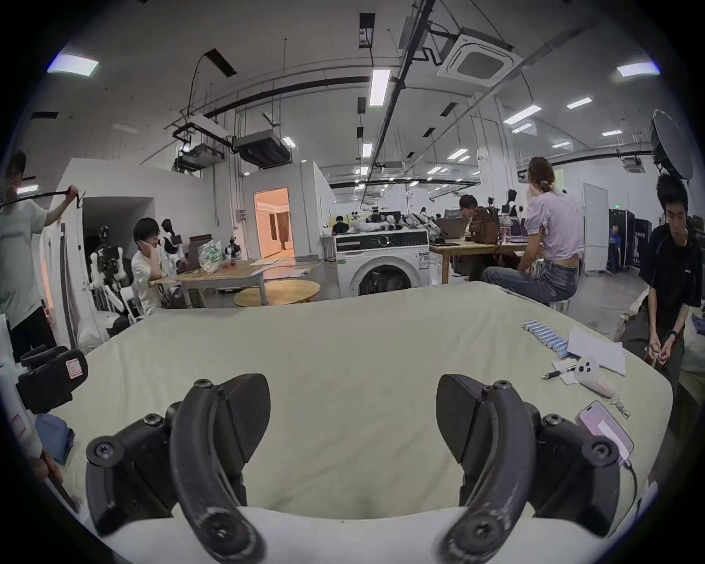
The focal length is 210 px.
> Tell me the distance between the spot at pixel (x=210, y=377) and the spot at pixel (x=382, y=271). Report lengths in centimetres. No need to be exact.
about 111 centimetres
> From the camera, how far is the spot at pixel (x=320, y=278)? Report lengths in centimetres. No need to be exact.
about 417 centimetres
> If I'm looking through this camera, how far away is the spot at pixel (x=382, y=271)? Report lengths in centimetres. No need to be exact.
about 133 centimetres
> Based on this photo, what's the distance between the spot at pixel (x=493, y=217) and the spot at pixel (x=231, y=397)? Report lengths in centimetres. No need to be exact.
about 154 centimetres
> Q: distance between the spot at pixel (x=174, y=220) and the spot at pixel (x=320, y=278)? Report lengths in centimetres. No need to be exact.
about 387 centimetres
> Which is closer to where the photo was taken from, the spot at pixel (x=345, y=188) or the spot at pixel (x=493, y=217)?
the spot at pixel (x=493, y=217)
